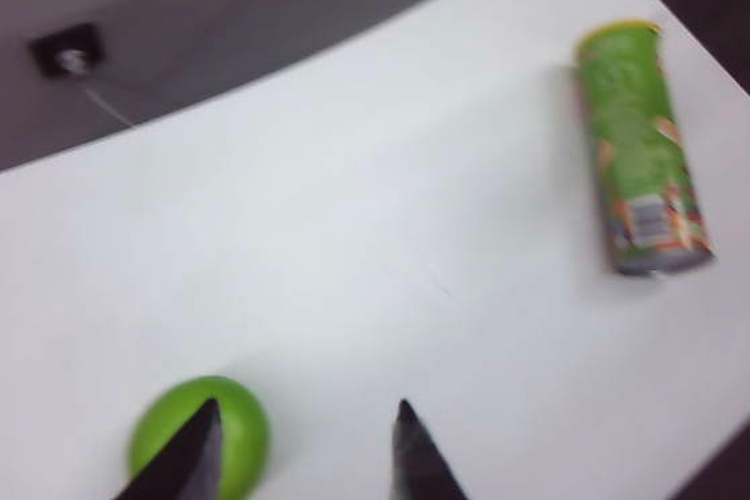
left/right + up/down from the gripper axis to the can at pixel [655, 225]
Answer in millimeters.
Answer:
right: 220 millimetres, down: 171 millimetres
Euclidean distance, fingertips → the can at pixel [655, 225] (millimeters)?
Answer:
around 423 millimetres
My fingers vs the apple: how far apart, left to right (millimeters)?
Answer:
left: 63 millimetres
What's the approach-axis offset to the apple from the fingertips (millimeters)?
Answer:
around 174 millimetres
